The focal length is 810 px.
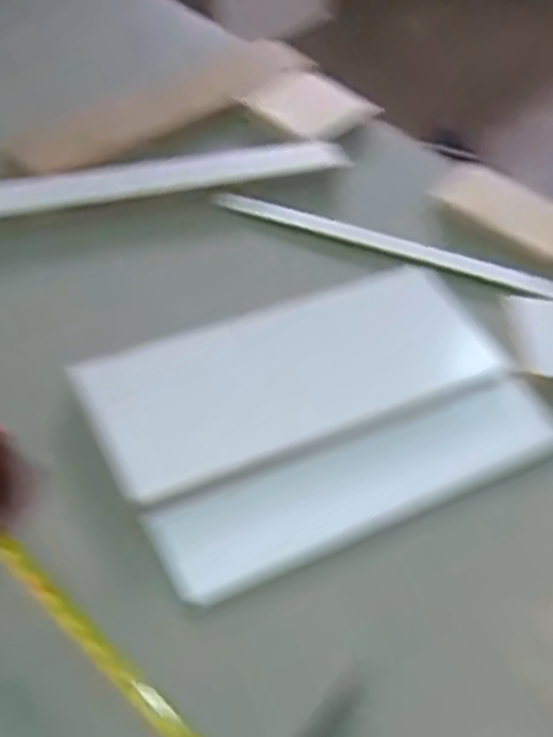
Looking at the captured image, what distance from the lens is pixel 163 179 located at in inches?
38.31

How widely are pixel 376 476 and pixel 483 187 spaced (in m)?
0.47

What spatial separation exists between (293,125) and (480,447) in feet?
2.14

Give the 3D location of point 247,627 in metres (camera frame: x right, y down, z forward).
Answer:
(-0.023, 0.202, 0.622)

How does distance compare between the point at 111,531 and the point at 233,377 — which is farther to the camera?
the point at 233,377

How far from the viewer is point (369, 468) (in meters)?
0.73

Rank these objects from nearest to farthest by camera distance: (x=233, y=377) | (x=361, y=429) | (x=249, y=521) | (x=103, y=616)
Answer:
(x=103, y=616)
(x=249, y=521)
(x=361, y=429)
(x=233, y=377)

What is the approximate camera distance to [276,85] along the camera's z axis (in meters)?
1.15

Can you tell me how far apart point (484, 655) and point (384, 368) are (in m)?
0.34

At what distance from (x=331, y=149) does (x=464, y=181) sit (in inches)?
6.83

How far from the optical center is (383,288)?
0.90 meters

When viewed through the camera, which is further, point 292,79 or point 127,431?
point 292,79

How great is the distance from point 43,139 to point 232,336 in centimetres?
37.0

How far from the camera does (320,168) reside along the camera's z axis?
1039 millimetres

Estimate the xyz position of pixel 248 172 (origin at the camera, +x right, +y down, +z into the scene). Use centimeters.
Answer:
(-3.5, -24.3, 101.0)

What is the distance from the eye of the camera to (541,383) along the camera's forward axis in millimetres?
802

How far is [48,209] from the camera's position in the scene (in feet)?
3.02

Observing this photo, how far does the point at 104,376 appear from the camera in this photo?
0.77m

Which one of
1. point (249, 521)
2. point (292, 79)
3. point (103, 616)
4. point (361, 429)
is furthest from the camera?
point (292, 79)

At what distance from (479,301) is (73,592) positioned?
1.793 ft

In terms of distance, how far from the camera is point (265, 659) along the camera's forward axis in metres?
0.62

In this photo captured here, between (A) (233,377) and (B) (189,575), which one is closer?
(B) (189,575)

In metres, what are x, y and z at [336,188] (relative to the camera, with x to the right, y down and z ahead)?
(0.076, -0.228, 1.036)
